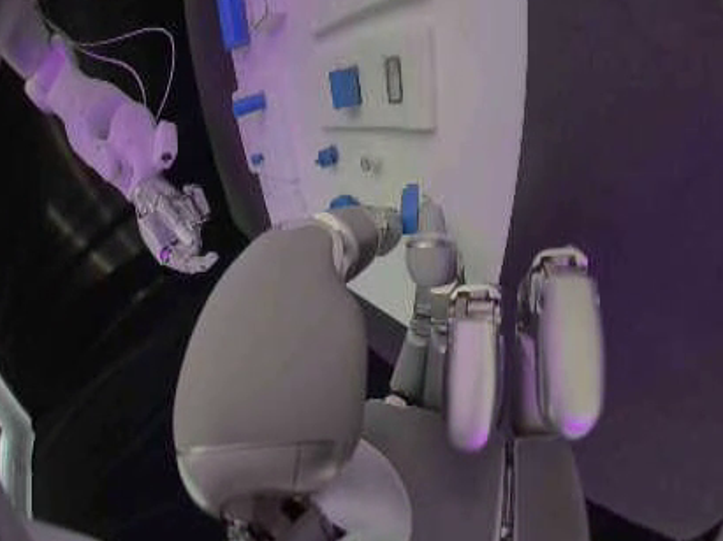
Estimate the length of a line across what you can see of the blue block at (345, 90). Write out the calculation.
Actual size ≈ 2.1 cm
Endpoints: (343, 70), (348, 108)
Size in the image = sqrt((348 - 343)^2 + (108 - 70)^2) = 38 px
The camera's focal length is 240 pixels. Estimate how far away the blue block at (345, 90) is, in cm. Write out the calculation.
Depth = focal length * actual size / size in the image = 240 * 2.1 / 38 = 13.3 cm
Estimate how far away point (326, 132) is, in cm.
19.9
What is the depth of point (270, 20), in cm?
16.6
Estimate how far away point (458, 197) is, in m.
0.144
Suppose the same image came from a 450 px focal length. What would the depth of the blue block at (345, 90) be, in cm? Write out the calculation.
Depth = focal length * actual size / size in the image = 450 * 2.1 / 38 = 24.9 cm
